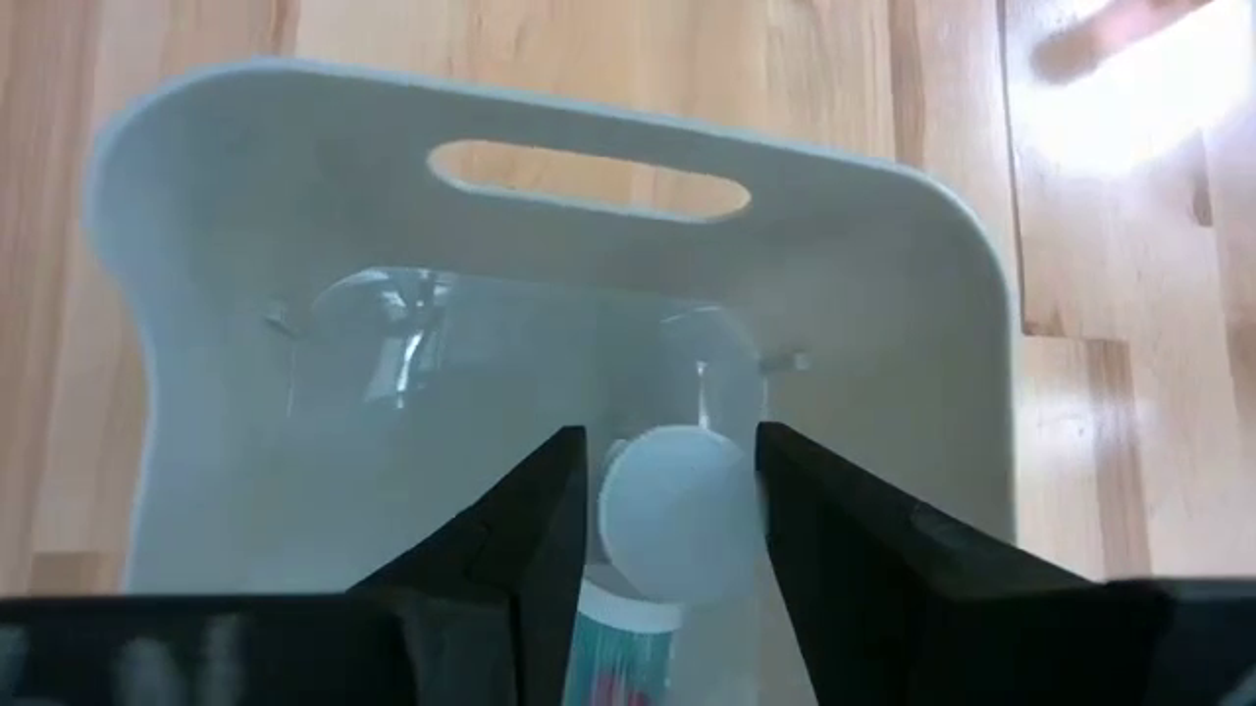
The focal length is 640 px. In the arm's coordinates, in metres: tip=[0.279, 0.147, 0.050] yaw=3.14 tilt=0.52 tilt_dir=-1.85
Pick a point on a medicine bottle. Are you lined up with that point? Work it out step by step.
Medicine bottle: pixel (676, 512)
Going straight down, the gripper lands at: (687, 457)
Offset right in the image ~ -0.005 m
Offset up in the image ~ -0.009 m
Image right, in the arm's axes = (cos(yaw), sin(yaw)) = (cos(3.14), sin(3.14)) = (-1.000, 0.002)
Image up, in the arm's axes = (-sin(yaw), cos(yaw)) = (-0.002, -1.000)
Move = offset right * image right + offset up * image up = -0.005 * (-1.000, 0.002) + (-0.009) * (-0.002, -1.000) = (0.005, 0.009) m
Target = tip + move = (0.279, 0.147) + (0.005, 0.009) = (0.284, 0.156) m
Length of the move = sqrt(0.005**2 + 0.009**2) = 0.010 m
Lined up (within 0.02 m)? 0.010 < 0.02, so yes
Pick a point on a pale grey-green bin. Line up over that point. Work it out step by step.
Pale grey-green bin: pixel (236, 216)
Going straight down, the gripper lands at: (687, 457)
Offset right in the image ~ -0.075 m
Offset up in the image ~ 0.038 m
Image right, in the arm's axes = (cos(yaw), sin(yaw)) = (cos(3.14), sin(3.14)) = (-1.000, 0.002)
Image up, in the arm's axes = (-sin(yaw), cos(yaw)) = (-0.002, -1.000)
Move = offset right * image right + offset up * image up = -0.075 * (-1.000, 0.002) + 0.038 * (-0.002, -1.000) = (0.075, -0.038) m
Target = tip + move = (0.279, 0.147) + (0.075, -0.038) = (0.354, 0.109) m
Length of the move = sqrt(0.075**2 + (-0.038)**2) = 0.084 m
Already lined up (within 0.02 m)? 0.084 >= 0.02, so no
